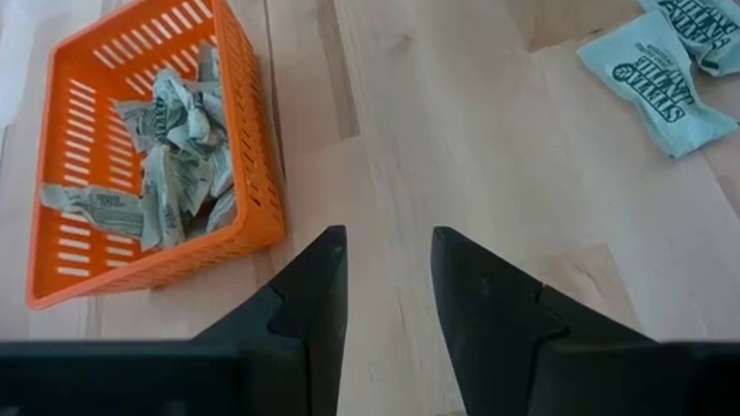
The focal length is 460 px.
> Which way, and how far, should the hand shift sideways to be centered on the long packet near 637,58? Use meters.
Right 0.109 m.
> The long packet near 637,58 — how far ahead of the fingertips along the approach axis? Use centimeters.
9.6 cm.
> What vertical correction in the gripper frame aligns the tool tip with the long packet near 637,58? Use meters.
Up 0.033 m.
